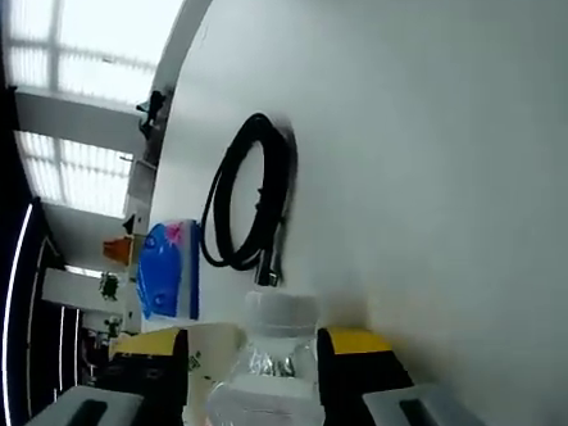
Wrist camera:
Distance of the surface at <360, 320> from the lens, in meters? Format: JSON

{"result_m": 0.118}

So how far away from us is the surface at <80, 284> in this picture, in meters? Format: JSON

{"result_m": 4.338}

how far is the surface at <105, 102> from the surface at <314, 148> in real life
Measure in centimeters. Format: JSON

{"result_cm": 318.1}

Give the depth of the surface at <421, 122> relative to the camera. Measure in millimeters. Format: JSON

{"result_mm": 107}

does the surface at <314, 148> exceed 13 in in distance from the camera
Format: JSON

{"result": false}

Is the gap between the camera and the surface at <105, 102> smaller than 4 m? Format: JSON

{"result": true}

